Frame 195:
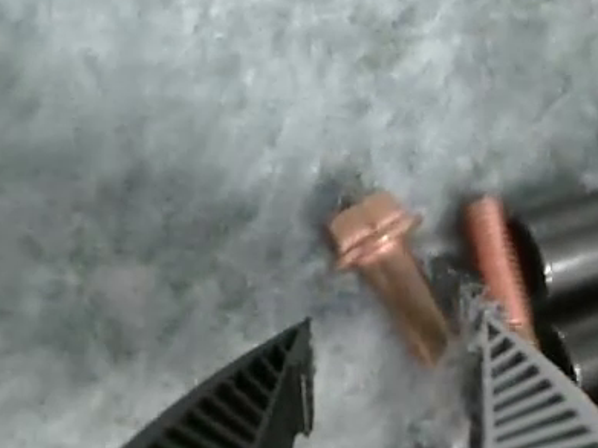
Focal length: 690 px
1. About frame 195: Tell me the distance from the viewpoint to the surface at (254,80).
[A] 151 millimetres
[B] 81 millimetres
A
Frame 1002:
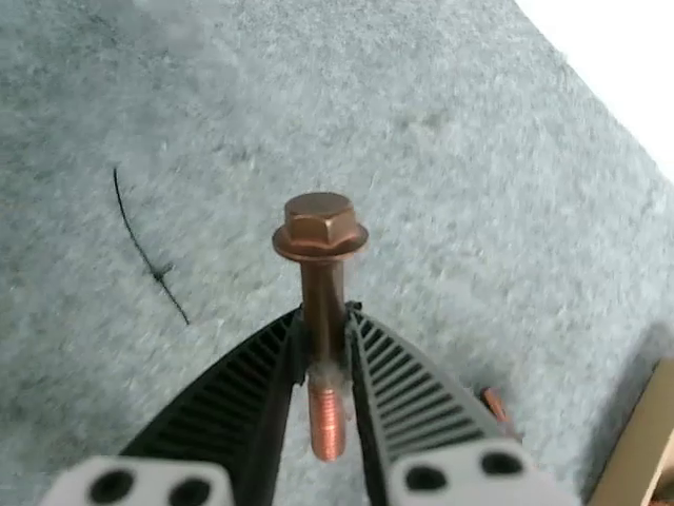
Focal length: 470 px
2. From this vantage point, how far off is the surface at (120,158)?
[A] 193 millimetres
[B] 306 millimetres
B
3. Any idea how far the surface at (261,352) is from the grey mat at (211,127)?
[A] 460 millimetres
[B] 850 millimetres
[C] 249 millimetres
C
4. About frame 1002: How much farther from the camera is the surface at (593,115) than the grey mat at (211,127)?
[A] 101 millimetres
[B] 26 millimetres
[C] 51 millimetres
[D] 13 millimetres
A
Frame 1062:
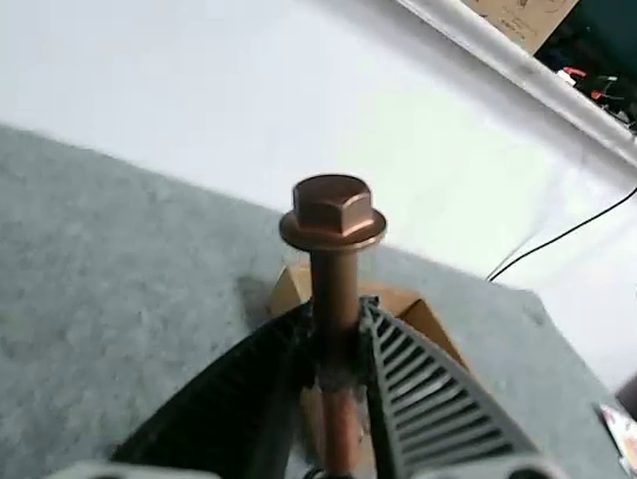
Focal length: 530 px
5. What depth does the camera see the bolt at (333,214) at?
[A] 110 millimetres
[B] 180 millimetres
A
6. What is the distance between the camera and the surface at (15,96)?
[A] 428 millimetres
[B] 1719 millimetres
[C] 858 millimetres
A
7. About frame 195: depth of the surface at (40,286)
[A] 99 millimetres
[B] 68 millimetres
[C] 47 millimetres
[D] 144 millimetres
D
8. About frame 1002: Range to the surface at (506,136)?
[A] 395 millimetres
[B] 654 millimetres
A
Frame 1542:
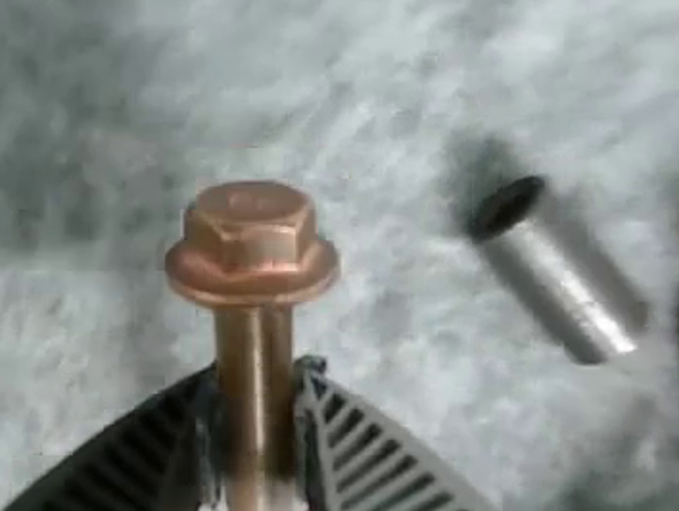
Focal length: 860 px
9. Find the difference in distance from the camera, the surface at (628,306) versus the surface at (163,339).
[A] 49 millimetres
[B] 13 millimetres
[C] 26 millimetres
C
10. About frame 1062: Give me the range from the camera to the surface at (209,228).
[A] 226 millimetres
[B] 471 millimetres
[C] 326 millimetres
B
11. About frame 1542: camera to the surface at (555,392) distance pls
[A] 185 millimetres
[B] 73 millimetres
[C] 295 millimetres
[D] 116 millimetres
A
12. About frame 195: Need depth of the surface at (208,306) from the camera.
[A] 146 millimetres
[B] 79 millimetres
A
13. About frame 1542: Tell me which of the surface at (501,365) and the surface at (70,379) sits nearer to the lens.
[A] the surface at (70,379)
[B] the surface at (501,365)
A
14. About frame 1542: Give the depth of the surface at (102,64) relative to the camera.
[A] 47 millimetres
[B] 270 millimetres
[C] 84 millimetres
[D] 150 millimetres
D
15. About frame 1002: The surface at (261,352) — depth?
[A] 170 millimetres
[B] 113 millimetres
B
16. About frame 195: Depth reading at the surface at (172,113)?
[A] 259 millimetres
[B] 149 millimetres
B
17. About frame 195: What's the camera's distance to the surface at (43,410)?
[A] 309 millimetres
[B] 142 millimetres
B
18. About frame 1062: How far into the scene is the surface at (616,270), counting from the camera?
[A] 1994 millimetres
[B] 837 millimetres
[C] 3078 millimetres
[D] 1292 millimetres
B
